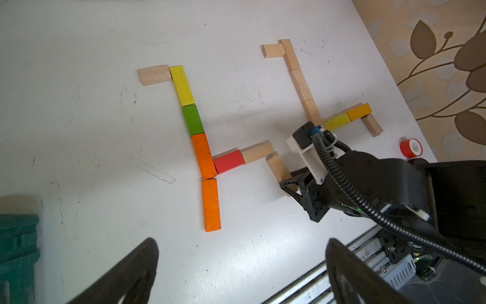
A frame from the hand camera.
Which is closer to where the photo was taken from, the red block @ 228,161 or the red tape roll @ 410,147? the red block
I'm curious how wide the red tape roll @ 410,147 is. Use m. 0.058 m
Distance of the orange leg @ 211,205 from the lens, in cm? 31.9 cm
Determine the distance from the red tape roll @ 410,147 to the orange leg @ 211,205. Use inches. 22.3 in
